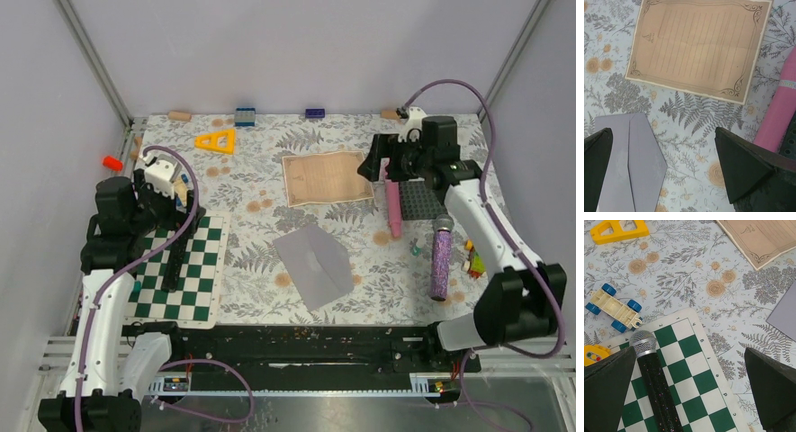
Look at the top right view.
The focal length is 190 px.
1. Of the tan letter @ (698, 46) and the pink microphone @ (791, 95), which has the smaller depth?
the pink microphone
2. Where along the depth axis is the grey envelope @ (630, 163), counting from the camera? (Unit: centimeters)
38.4cm
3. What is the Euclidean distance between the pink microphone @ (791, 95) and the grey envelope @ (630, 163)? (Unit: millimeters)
313mm
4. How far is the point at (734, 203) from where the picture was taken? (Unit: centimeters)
11.4cm
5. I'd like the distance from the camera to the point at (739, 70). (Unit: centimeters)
34.2cm
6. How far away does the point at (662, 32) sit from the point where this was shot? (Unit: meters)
0.382m
